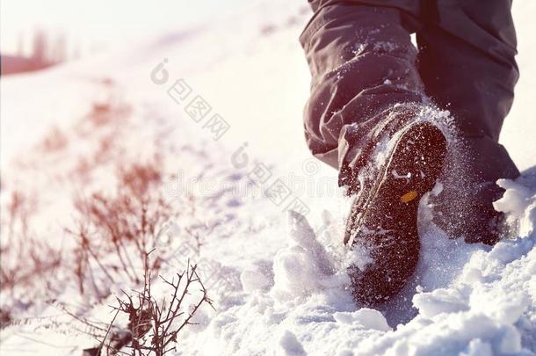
A gripper closing on the hiking boot at (x=392, y=214) needs an opening of about 0.10 meters.
The physical length of the hiking boot at (x=392, y=214) comes to roughly 0.28 meters.
